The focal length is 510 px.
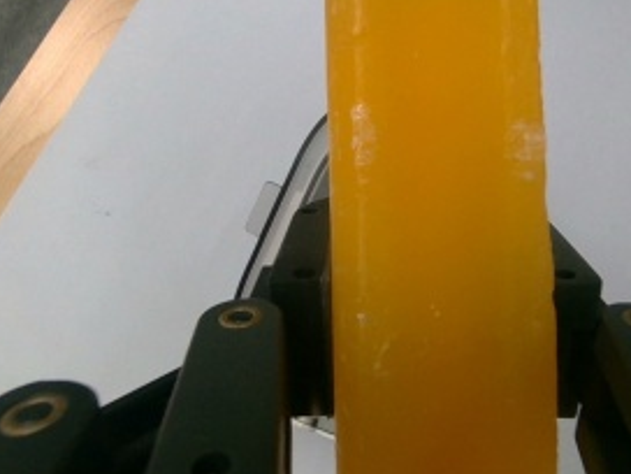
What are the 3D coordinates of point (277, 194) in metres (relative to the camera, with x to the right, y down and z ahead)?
(-0.013, -0.015, 0.185)

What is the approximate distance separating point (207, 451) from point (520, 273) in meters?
0.049

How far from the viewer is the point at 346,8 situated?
0.079 metres

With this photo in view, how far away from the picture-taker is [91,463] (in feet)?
0.200

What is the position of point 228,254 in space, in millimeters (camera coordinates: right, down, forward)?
(-41, 9, 253)

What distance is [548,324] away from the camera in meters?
0.072

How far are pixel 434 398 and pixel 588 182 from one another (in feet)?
0.618

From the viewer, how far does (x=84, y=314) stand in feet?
0.862

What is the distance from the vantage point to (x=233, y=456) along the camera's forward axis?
53mm

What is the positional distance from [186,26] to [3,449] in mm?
276

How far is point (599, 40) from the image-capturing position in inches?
9.17

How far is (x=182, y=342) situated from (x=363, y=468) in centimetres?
18.8

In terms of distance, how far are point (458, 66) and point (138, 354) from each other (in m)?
0.221

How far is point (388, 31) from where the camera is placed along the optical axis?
0.077 m

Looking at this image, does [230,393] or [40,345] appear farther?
[40,345]

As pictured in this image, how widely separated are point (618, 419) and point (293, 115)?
22.3cm

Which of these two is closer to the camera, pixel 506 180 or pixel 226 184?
pixel 506 180

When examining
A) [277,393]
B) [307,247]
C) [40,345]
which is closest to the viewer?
[277,393]

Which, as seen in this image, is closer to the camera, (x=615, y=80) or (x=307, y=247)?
(x=307, y=247)

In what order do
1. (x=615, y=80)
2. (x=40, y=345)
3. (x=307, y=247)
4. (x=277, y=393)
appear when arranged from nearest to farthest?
(x=277, y=393) → (x=307, y=247) → (x=615, y=80) → (x=40, y=345)

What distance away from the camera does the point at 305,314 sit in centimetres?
8.4

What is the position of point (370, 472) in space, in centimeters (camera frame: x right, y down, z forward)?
(0.8, 3.5, 7.2)

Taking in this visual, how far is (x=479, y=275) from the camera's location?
73 mm
